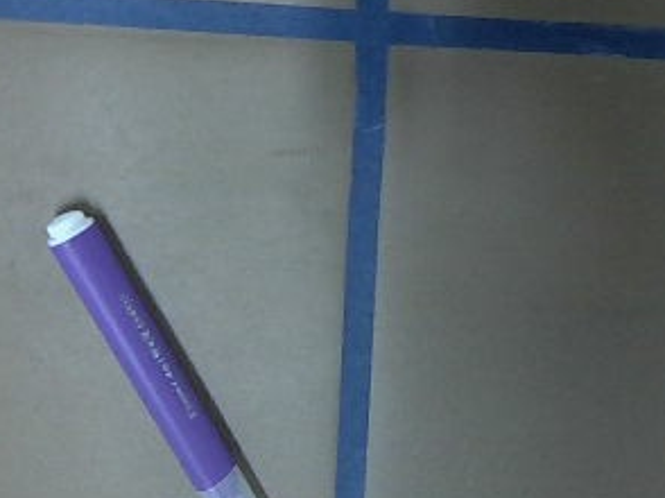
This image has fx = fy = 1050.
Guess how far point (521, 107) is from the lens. About 0.321m from the camera.
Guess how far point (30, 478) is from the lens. About 0.364m from the camera.
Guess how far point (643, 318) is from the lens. About 0.342m from the camera.
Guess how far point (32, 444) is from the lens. About 0.360m from the camera.
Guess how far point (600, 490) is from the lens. About 0.362m from the camera.
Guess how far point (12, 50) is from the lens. About 0.320m from the camera.
